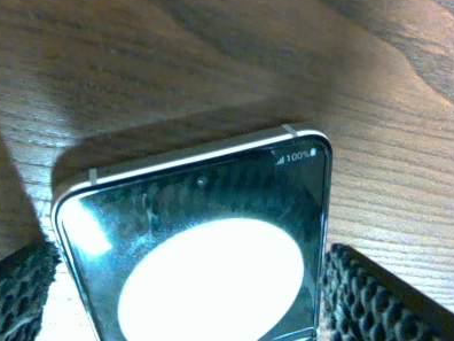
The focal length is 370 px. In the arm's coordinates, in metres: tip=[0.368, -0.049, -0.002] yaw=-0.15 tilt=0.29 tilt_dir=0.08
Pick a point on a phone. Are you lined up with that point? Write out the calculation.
Phone: pixel (190, 226)
Going straight down, the gripper lands at: (180, 258)
Offset right in the picture ≈ 0.003 m
Offset up in the picture ≈ 0.009 m
Picture right, in the arm's axes = (cos(yaw), sin(yaw)) = (cos(-0.15), sin(-0.15)) = (0.989, -0.149)
Picture up, in the arm's axes = (-sin(yaw), cos(yaw)) = (0.149, 0.989)
Move = offset right · picture right + offset up · picture up = 0.003 · (0.989, -0.149) + 0.009 · (0.149, 0.989) = (0.004, 0.008) m
Goal = tip + move = (0.368, -0.049) + (0.004, 0.008) = (0.372, -0.041) m
Length of the move = √(0.004² + 0.008²) = 0.009 m
Lined up (within 0.02 m)? 0.009 < 0.02, so yes
